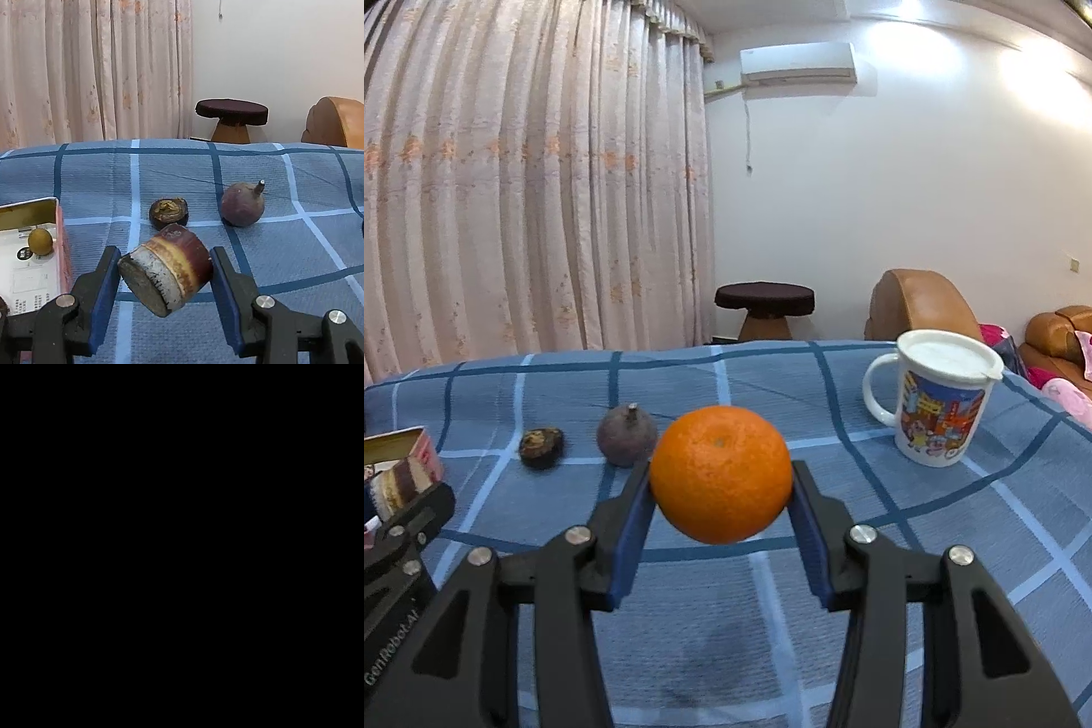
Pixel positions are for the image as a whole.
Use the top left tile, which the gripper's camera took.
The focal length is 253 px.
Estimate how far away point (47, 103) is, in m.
1.063
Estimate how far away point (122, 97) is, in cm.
152.6
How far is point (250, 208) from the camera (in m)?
0.254
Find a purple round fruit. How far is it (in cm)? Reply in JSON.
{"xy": [243, 204], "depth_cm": 25.5}
